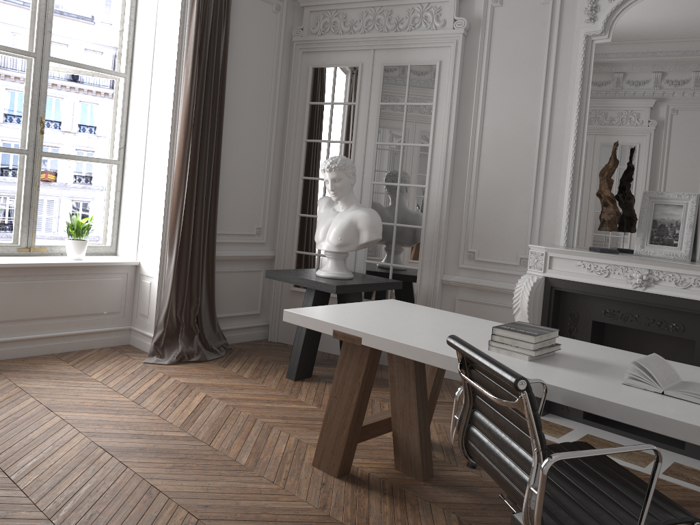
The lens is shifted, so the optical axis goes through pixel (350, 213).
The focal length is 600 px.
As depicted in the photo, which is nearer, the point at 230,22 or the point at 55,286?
the point at 55,286

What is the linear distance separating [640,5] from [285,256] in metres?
3.42

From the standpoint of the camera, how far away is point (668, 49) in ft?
13.1

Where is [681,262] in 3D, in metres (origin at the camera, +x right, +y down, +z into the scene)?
(1.96, 0.29, 3.57)

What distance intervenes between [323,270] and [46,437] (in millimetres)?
2105

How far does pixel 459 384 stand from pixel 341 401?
2007mm

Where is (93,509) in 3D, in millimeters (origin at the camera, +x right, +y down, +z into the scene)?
(-1031, 1193, 2434)

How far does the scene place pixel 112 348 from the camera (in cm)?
480

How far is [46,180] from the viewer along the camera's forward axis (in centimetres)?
737

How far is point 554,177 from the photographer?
4495 mm

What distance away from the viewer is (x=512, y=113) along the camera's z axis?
15.2ft

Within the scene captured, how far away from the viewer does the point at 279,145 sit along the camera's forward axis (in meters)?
5.54

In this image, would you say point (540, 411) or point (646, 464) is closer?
point (540, 411)

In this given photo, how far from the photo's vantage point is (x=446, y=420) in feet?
12.6

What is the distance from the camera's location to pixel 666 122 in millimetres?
3970

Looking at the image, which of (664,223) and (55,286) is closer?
(664,223)

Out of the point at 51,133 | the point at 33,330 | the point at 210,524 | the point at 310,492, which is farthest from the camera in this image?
the point at 51,133

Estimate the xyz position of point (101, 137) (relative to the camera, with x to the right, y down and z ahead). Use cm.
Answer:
(-317, -97, 772)

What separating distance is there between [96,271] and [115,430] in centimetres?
181

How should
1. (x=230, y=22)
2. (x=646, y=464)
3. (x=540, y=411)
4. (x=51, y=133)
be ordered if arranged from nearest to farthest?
1. (x=540, y=411)
2. (x=646, y=464)
3. (x=230, y=22)
4. (x=51, y=133)

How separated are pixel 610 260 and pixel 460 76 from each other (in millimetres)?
1864

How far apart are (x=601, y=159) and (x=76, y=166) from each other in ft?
20.2

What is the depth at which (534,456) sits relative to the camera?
1555 mm
